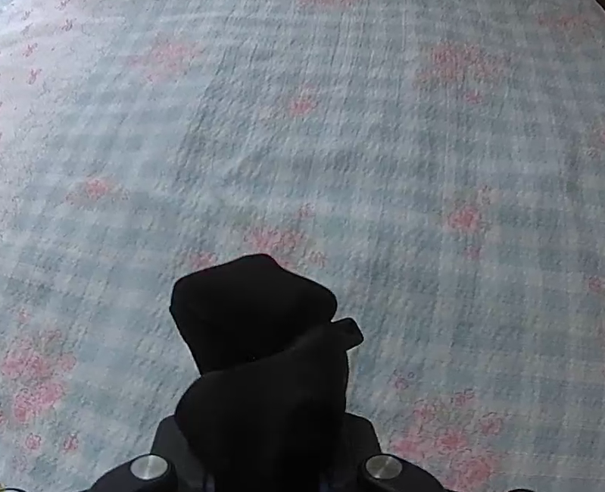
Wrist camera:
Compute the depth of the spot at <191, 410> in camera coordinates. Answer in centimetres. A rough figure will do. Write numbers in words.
Nine centimetres.
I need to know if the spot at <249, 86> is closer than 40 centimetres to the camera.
Yes.
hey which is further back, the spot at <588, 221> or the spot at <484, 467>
The spot at <588, 221>.
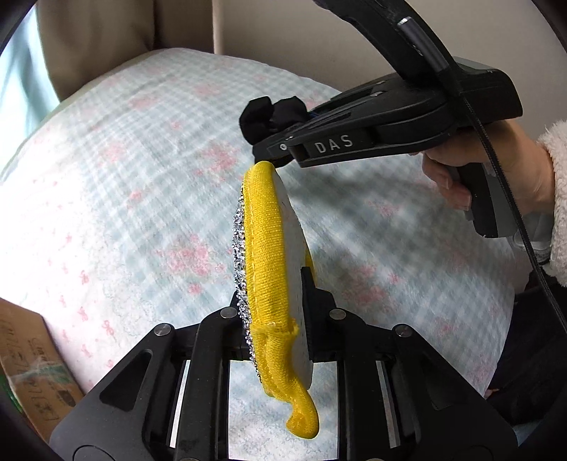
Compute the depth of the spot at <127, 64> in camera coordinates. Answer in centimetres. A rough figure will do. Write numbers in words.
Thirty-two centimetres.
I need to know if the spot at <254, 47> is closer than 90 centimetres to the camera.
Yes.
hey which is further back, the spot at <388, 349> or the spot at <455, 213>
The spot at <455, 213>.
